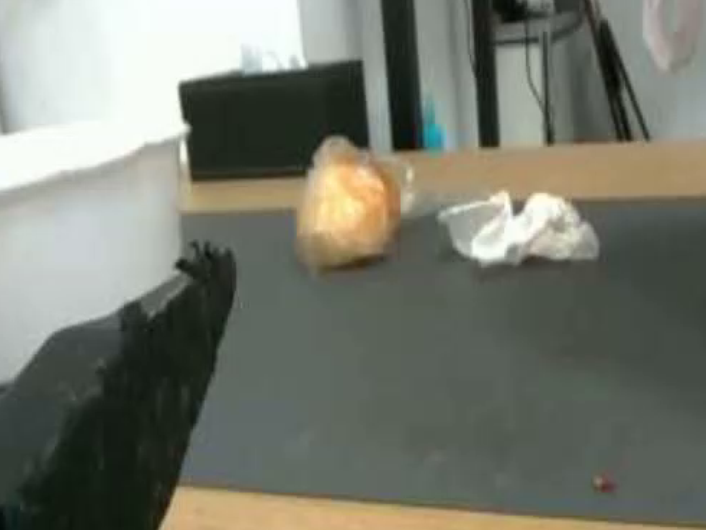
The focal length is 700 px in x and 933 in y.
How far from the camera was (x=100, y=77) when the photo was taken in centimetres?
110.9

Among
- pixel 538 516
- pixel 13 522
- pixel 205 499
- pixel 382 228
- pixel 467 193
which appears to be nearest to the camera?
pixel 13 522

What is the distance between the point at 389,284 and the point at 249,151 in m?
0.435

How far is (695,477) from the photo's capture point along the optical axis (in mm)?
250

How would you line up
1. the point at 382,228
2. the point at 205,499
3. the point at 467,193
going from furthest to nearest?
the point at 467,193 > the point at 382,228 > the point at 205,499

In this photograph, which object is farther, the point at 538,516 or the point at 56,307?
the point at 56,307

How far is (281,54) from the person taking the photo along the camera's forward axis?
0.976 m

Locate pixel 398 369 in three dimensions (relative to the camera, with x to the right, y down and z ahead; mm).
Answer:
(26, 42, 378)

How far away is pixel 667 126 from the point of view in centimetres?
271.3

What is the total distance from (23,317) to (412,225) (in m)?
0.305

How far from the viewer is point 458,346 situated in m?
0.385

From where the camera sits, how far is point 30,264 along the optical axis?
0.411 meters

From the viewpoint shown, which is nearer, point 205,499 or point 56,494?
point 56,494

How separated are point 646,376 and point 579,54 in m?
2.577

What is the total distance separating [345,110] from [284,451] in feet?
1.935

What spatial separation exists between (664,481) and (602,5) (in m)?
2.751

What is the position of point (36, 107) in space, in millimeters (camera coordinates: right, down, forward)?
(-480, -184, 1176)

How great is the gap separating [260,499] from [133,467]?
0.678ft

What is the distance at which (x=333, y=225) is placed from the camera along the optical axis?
0.530 meters

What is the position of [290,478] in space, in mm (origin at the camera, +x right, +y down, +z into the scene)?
(-25, 68, 306)

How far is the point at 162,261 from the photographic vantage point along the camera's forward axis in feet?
1.574

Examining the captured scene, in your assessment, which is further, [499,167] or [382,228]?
[499,167]

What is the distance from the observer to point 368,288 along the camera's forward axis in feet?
1.614
